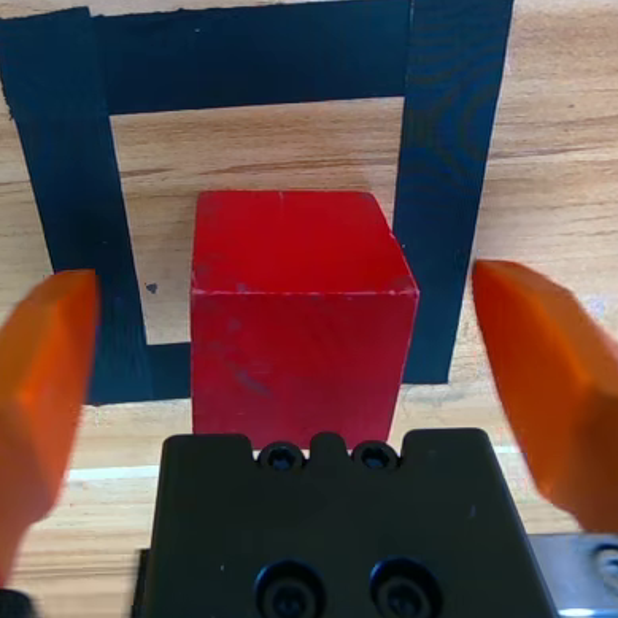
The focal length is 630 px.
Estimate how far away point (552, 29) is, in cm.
12.5
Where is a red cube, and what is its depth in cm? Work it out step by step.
Position in the image: (302, 281)
Edges: (191, 319), (413, 319)
Apparent size = 413 − 191 = 222 px
Real size ≈ 3.8 cm
Distance from the camera = focal length × real size ÷ apparent size = 630 × 3.8 ÷ 222 = 10.8 cm
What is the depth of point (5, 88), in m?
0.128
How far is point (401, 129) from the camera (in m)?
0.135
